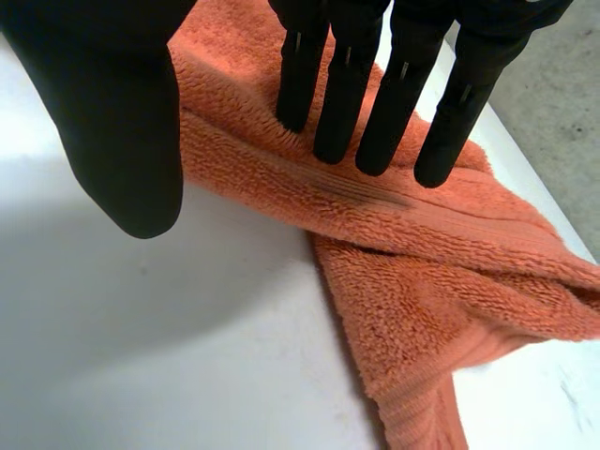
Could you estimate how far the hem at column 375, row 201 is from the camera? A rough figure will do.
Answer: Approx. 16 cm.
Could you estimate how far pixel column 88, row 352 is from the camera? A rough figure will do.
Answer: Approx. 10 cm.
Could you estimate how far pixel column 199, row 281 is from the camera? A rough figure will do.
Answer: Approx. 13 cm.
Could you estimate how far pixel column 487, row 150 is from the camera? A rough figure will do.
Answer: Approx. 45 cm.
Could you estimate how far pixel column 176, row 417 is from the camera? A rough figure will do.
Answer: Approx. 11 cm.
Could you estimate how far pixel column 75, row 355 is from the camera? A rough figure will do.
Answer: Approx. 10 cm.
